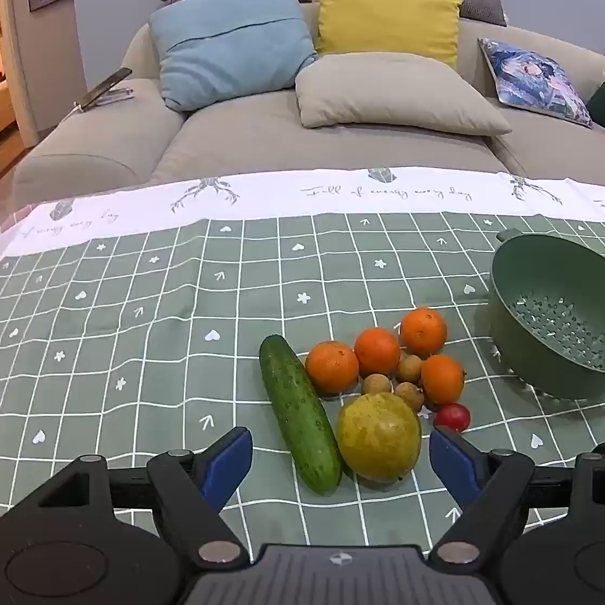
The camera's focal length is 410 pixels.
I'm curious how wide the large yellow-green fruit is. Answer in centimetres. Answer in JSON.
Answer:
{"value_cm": 6.0}
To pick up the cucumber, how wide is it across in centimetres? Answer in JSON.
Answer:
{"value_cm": 3.7}
